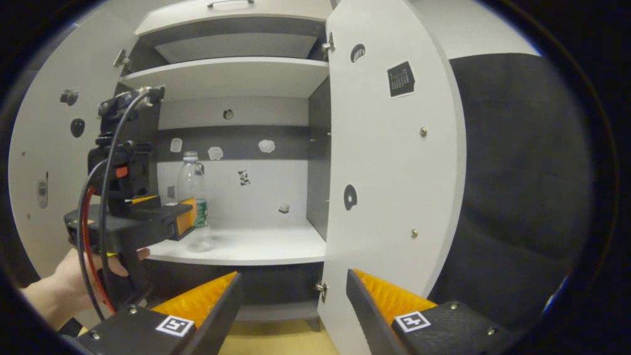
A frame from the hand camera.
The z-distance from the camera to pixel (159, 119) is 0.457m.
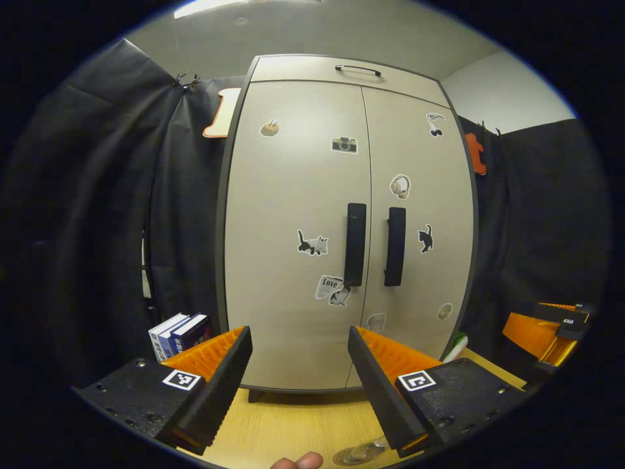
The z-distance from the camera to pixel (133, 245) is 0.518m.
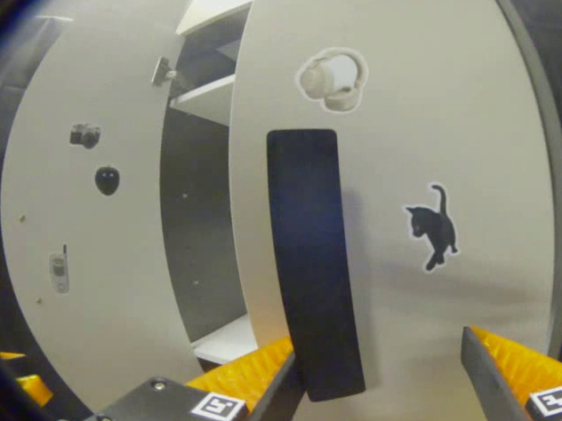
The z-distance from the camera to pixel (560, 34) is 0.304m.
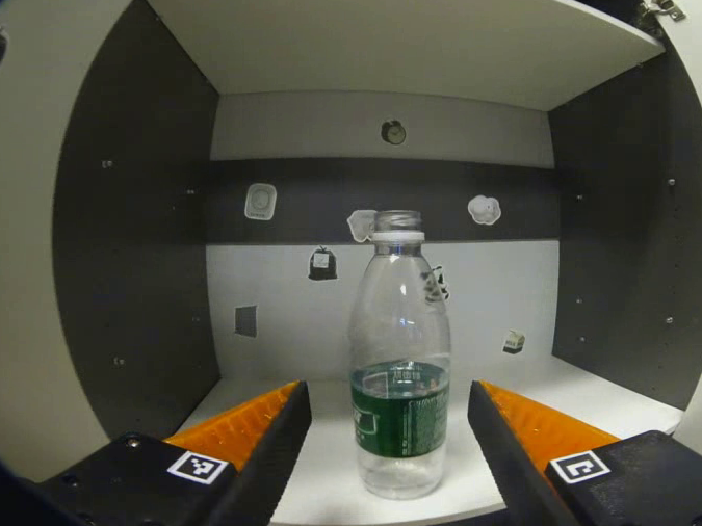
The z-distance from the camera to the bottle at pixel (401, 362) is 0.171m.
